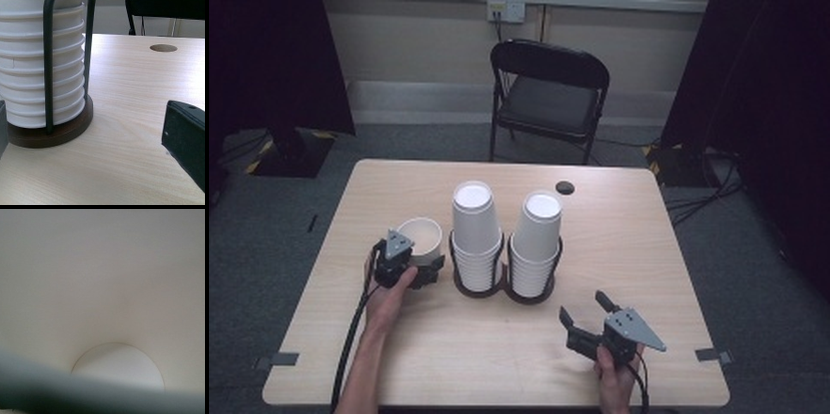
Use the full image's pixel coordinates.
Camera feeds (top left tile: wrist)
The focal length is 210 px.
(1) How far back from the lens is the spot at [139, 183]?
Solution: The camera is 15.8 cm from the spot at [139, 183].
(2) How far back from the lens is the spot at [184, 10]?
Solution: The camera is 88.3 cm from the spot at [184, 10].
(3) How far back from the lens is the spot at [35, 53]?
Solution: The camera is 14.7 cm from the spot at [35, 53].
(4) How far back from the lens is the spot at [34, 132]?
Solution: The camera is 18.3 cm from the spot at [34, 132].
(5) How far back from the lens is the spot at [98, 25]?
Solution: The camera is 160.5 cm from the spot at [98, 25].
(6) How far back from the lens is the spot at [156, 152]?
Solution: The camera is 18.5 cm from the spot at [156, 152].
